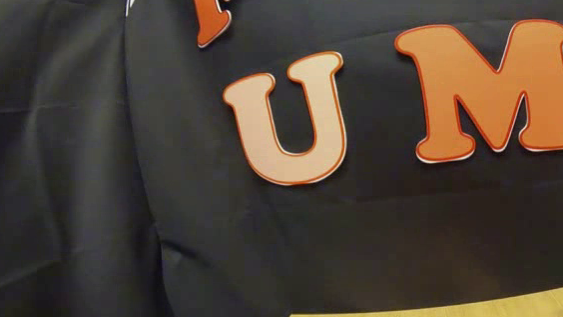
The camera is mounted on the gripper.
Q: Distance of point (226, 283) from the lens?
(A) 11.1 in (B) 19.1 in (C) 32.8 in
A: B
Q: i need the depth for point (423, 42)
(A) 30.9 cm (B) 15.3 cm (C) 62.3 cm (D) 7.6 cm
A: A
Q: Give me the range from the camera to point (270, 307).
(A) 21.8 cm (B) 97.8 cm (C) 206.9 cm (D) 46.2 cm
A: D
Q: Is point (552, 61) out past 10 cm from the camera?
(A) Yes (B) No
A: A
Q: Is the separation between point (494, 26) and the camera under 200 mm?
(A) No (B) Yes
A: A
